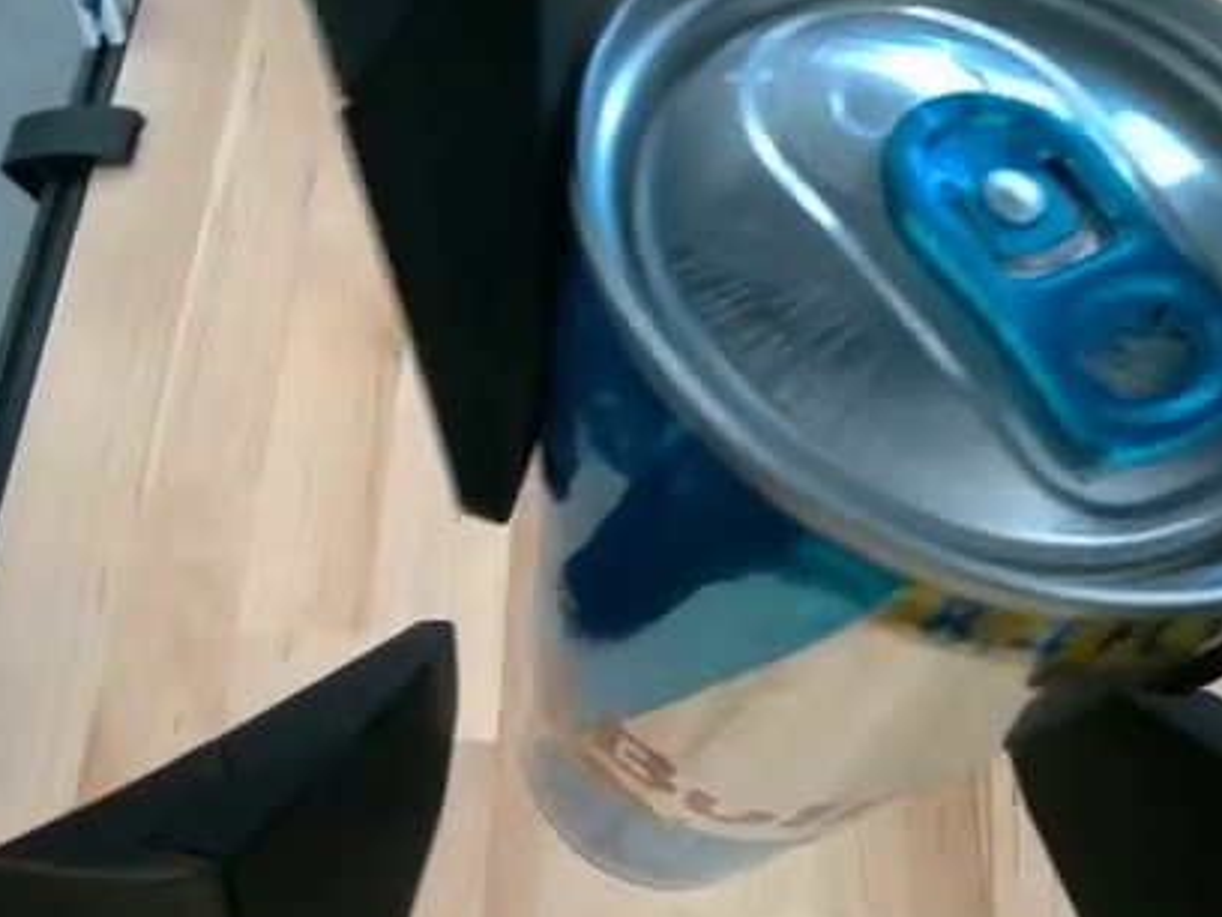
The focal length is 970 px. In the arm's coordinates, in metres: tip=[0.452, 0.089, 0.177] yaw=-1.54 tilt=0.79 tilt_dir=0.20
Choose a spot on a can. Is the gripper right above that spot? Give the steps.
Can: pixel (888, 346)
Going straight down, the gripper lands at: (737, 652)
Error right in the picture ≈ 0.014 m
Error up in the picture ≈ 0.002 m
Picture right, in the arm's axes = (cos(yaw), sin(yaw)) = (cos(-1.54), sin(-1.54)) = (0.031, -1.000)
Picture up, in the arm's axes = (-sin(yaw), cos(yaw)) = (1.000, 0.031)
Move = error right · picture right + error up · picture up = 0.014 · (0.031, -1.000) + 0.002 · (1.000, 0.031) = (0.002, -0.014) m
Target = tip + move = (0.452, 0.089) + (0.002, -0.014) = (0.454, 0.075) m
Distance to move = √(0.002² + (-0.014)²) = 0.014 m
Lined up (within 0.02 m)? 0.014 < 0.02, so yes
